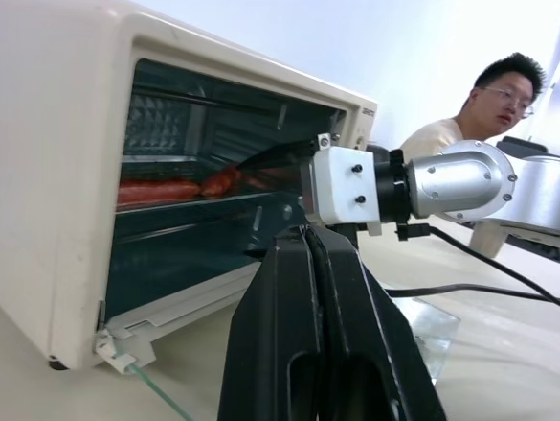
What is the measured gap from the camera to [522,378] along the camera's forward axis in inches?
13.10

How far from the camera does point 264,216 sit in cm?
40.7

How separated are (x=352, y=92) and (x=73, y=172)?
0.22 meters

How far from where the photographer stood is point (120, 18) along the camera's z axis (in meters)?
0.14

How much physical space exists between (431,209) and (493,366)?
188mm

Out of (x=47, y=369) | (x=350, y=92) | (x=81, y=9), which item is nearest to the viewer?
(x=81, y=9)

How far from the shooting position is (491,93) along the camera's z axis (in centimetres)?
99.8

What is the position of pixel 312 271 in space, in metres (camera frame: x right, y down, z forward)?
(0.006, 0.012, 0.071)

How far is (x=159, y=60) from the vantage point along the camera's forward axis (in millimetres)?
160

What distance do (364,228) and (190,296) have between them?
12.7 cm

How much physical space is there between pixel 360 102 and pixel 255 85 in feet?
0.46

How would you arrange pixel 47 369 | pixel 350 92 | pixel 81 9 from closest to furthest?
pixel 81 9 → pixel 47 369 → pixel 350 92

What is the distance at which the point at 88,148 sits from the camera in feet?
0.51

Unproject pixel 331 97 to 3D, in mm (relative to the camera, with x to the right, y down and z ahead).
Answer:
(36, -80, 267)

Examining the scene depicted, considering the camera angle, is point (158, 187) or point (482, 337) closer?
point (158, 187)

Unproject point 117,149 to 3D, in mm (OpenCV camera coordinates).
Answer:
(-70, -26, 160)

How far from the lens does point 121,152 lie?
162 mm

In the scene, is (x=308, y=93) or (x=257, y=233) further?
(x=257, y=233)

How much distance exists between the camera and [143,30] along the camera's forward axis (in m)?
0.14

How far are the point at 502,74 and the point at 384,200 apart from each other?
959 mm

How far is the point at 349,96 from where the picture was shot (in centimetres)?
29.4

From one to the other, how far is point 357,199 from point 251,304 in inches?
7.63

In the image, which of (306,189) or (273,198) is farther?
(273,198)
